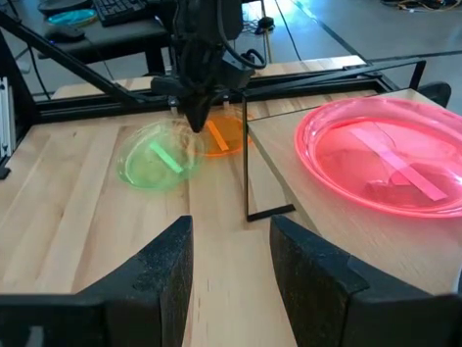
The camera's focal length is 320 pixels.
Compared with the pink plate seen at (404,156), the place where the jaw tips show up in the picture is lower.
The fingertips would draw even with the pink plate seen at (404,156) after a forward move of 16.1 cm.
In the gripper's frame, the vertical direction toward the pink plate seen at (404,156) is down.
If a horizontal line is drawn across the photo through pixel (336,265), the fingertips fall above it.
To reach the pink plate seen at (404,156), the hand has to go right.
